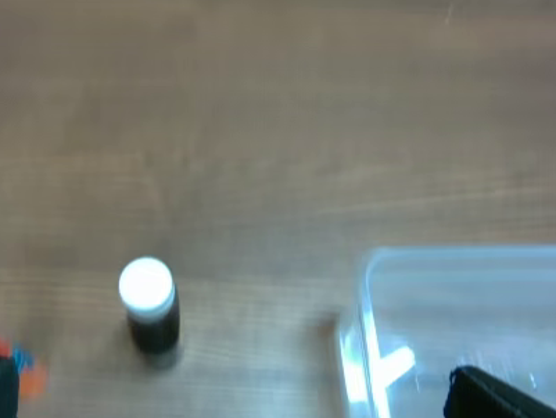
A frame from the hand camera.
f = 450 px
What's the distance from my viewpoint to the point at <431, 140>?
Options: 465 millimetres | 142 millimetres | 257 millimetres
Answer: 465 millimetres
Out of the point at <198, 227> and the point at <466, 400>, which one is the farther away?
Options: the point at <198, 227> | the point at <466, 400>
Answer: the point at <198, 227>
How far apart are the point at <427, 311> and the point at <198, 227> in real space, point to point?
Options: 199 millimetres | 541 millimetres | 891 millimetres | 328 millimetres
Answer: 199 millimetres
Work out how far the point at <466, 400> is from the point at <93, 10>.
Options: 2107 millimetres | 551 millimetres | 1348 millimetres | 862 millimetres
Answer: 551 millimetres
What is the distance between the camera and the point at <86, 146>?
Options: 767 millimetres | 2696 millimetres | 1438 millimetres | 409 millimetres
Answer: 409 millimetres
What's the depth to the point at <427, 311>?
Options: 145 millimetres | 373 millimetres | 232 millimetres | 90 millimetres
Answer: 373 millimetres
